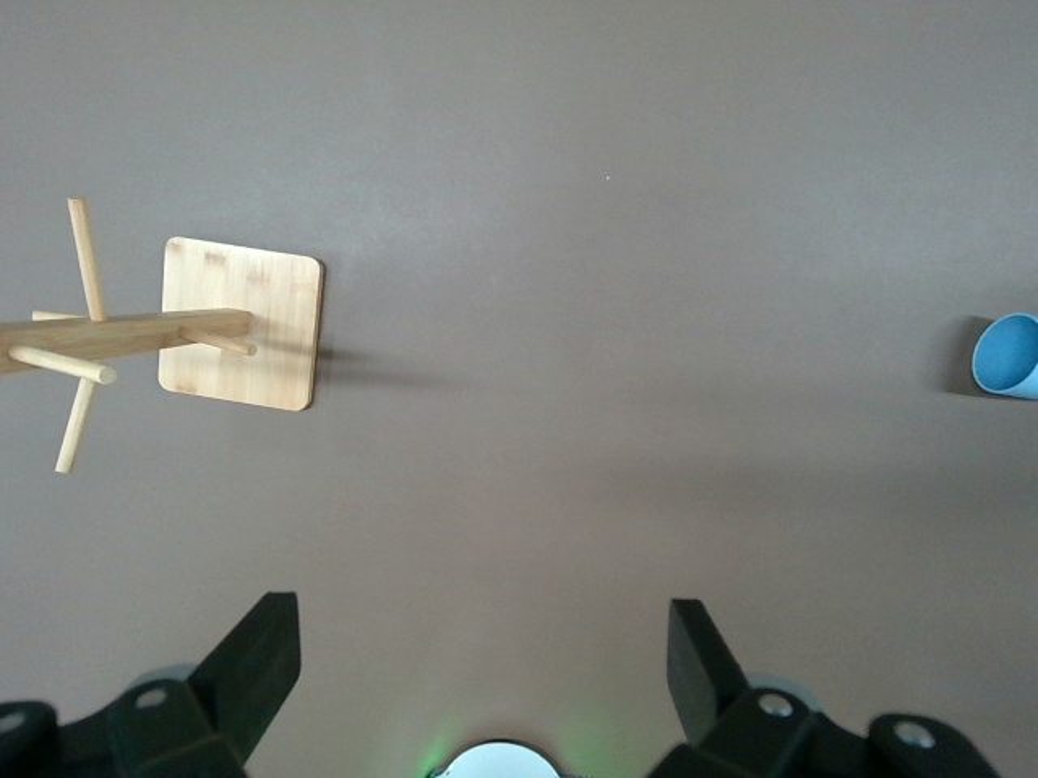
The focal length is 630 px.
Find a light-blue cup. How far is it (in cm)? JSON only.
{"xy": [1007, 347], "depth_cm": 61.6}
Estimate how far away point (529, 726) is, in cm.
71.2
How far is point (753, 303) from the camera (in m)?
0.63
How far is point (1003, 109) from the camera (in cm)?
59.7
